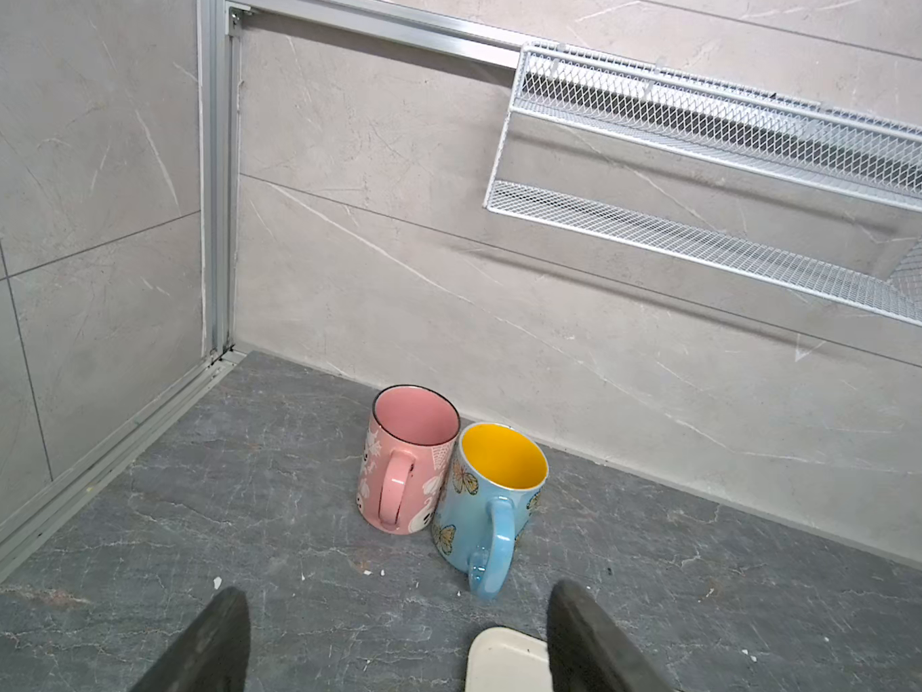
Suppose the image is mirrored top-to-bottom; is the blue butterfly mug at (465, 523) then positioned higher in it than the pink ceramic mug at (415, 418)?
yes
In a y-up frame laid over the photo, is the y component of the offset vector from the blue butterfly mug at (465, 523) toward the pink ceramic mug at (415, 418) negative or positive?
positive
